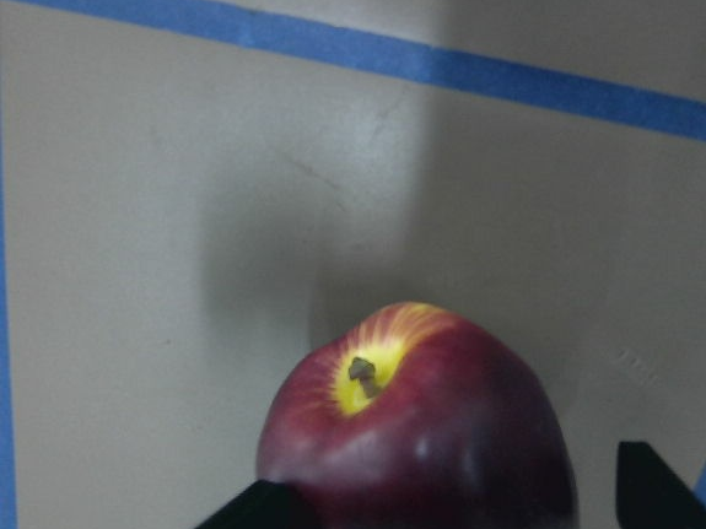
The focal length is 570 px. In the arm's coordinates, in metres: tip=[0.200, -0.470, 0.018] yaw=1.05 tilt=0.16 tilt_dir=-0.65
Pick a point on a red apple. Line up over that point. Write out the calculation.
Red apple: pixel (413, 433)
Where the gripper would land: (436, 409)
Offset right in the picture ≈ -0.007 m
Offset up in the picture ≈ 0.028 m, ignoring height (the point only appears below the landing spot because of the viewpoint)
Picture right, in the arm's axes = (cos(yaw), sin(yaw)) = (cos(1.05), sin(1.05)) = (0.498, 0.867)
Picture up, in the arm's axes = (-sin(yaw), cos(yaw)) = (-0.867, 0.498)
Move = offset right × picture right + offset up × picture up = -0.007 × (0.498, 0.867) + 0.028 × (-0.867, 0.498) = (-0.028, 0.008) m
New position = tip + move = (0.200, -0.470) + (-0.028, 0.008) = (0.172, -0.462) m
Length of the move = √((-0.028)² + 0.008²) = 0.029 m
Already lined up (within 0.02 m)? 0.029 ≥ 0.02, so no
